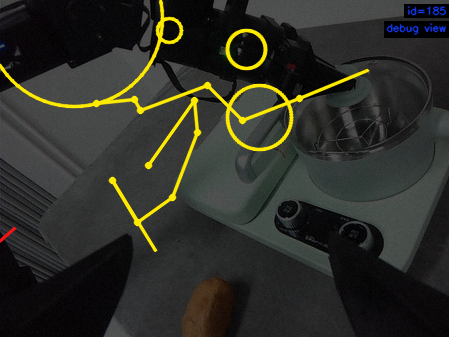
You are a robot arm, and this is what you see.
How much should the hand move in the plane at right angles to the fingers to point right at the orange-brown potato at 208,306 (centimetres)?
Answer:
2.7 cm left, then 23.2 cm down
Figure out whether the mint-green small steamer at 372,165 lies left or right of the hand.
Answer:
right
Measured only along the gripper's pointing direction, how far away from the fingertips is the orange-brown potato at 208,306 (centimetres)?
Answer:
20.2 cm
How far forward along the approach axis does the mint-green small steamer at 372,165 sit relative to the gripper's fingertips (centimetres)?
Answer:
19.9 cm
